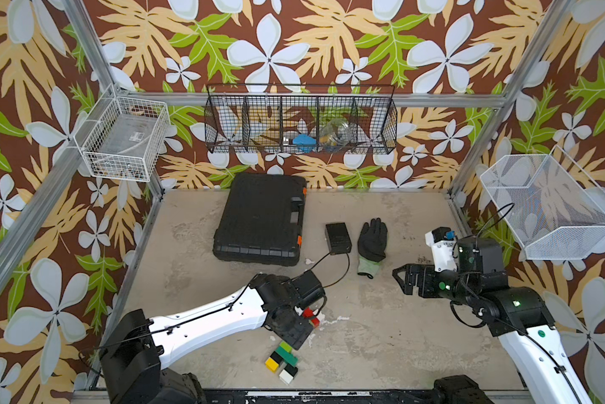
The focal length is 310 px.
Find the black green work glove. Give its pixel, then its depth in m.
(372, 242), 1.059 m
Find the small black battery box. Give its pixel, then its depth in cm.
(339, 243), 101.3 cm
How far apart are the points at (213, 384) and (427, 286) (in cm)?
58.5
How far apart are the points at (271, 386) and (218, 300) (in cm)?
41.6
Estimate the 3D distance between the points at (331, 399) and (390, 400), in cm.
14.5
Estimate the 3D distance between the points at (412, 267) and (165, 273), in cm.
75.3
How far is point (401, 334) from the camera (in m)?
0.88
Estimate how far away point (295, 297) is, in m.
0.60
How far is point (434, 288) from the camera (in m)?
0.63
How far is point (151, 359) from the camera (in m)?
0.41
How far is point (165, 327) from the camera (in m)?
0.44
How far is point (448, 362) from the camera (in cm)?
83.1
